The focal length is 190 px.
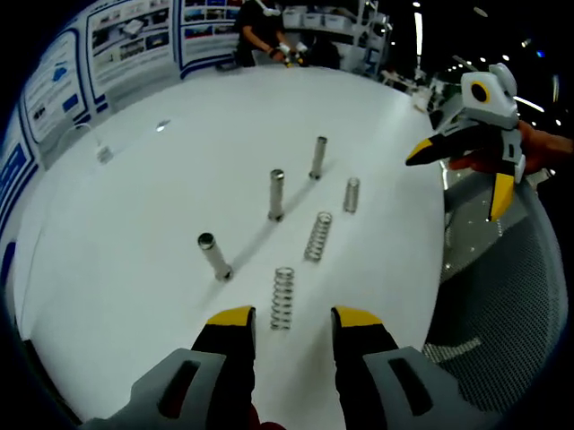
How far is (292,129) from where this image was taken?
0.33 m

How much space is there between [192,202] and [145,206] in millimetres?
70

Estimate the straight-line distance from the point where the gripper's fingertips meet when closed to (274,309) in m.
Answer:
0.03

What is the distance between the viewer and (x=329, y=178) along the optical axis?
0.25m

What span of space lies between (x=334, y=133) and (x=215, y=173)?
241 millimetres

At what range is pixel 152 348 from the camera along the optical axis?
0.10 metres

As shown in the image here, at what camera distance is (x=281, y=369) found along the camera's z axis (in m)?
0.11

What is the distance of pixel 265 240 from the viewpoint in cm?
18.1

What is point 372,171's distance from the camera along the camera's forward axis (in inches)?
10.65

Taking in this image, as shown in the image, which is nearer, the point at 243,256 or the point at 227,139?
the point at 243,256

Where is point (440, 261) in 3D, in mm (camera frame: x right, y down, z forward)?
(189, 52, 179)

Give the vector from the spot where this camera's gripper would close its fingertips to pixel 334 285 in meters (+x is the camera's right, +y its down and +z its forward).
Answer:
(0.036, 0.000, 0.043)

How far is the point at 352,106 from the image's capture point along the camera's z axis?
0.49 m

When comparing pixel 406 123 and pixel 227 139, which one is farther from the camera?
pixel 406 123

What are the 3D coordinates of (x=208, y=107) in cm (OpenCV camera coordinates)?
(-21.1, -29.0, 40.0)

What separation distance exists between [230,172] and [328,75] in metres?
1.10

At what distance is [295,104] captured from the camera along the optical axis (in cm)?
43.4

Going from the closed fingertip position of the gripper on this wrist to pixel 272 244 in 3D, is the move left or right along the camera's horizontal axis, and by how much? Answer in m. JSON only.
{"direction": "left", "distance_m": 0.020}

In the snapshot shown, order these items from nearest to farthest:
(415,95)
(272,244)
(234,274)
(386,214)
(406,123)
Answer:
(234,274) → (272,244) → (386,214) → (406,123) → (415,95)

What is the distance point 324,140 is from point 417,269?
18.0cm

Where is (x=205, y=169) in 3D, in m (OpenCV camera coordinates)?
(-0.117, -0.069, 0.240)

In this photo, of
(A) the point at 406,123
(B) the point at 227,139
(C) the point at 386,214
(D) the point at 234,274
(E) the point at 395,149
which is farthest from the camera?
(A) the point at 406,123

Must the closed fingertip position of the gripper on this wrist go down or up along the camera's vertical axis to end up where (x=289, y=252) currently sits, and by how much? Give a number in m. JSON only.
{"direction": "up", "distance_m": 0.028}

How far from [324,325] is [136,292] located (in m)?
0.18

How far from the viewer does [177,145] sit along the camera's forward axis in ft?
0.92

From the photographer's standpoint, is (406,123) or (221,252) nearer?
(221,252)

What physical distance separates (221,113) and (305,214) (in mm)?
341
